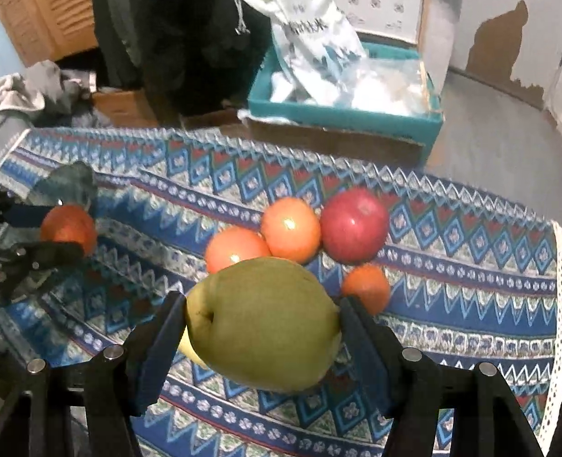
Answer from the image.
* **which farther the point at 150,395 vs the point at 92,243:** point at 92,243
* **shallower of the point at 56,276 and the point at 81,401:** point at 81,401
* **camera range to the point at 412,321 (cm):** 25.2
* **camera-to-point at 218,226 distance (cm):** 31.6
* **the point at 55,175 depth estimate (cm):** 35.5
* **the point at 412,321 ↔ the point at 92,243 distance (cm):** 29.2
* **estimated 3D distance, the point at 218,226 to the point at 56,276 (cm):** 21.2
